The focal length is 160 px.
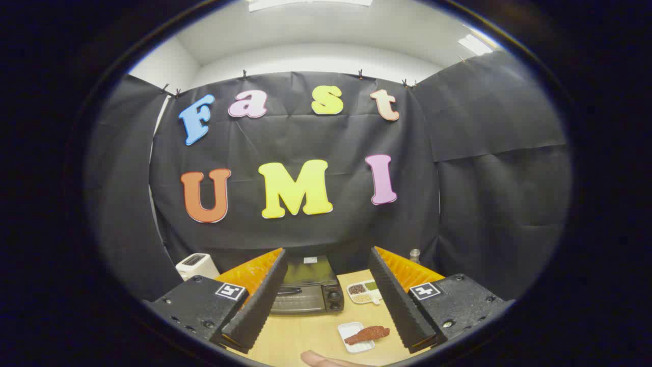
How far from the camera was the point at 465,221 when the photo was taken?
0.698 meters

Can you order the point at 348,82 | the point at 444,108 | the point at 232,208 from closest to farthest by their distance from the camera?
the point at 232,208 < the point at 444,108 < the point at 348,82

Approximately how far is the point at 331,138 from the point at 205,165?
0.715 metres

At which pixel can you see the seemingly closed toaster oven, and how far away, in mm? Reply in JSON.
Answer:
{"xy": [308, 291], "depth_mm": 358}

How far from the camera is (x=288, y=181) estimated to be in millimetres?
789

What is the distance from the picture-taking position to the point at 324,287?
1.211 ft

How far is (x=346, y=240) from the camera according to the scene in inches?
31.55

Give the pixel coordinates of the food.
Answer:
[368,334]

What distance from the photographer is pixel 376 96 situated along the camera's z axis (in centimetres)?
94.4

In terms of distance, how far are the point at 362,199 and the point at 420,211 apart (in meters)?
0.412

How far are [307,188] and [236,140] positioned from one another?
0.486m

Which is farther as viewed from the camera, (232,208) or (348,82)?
(348,82)

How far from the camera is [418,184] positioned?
919 millimetres

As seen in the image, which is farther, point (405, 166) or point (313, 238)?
point (405, 166)

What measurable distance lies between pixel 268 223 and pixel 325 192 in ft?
1.092

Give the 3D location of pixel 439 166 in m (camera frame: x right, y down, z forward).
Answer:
(0.726, -0.152, 0.907)

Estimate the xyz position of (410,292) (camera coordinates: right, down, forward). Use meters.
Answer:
(0.044, 0.067, 0.063)

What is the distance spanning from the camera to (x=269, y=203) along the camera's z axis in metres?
0.752

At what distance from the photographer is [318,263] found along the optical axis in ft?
1.751
